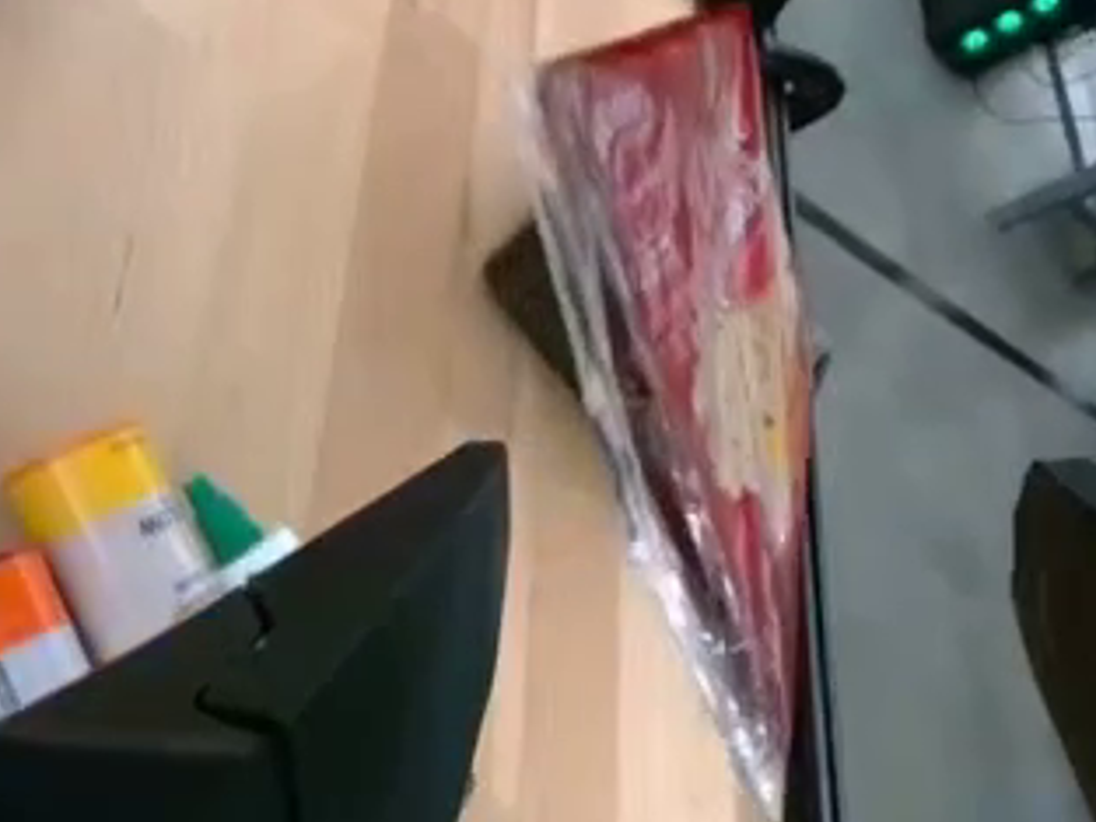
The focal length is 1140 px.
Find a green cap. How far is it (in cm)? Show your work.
Position in the image: (229, 529)
Opposite edges: (187, 483), (243, 550)
Apparent size = √((243 - 187)² + (550 - 483)²) = 87 px
Physical size ≈ 2.5 cm
Distance from the camera = focal length × physical size / apparent size = 1140 × 2.5 / 87 = 32.8 cm
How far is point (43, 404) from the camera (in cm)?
31.0
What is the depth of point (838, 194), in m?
2.673
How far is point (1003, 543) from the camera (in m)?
2.692
